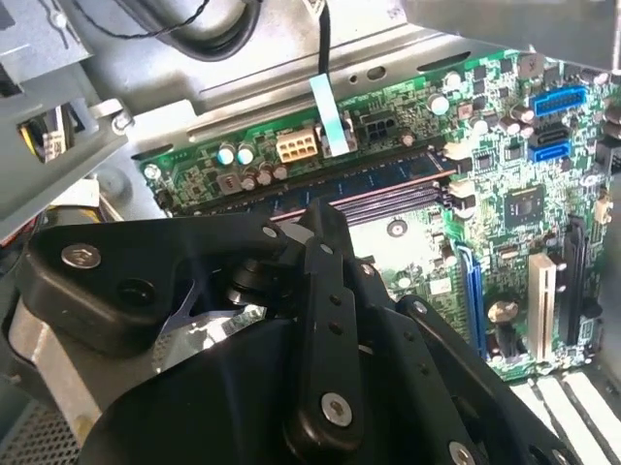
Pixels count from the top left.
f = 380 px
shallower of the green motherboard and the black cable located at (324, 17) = black cable
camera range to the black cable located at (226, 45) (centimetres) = 17.9
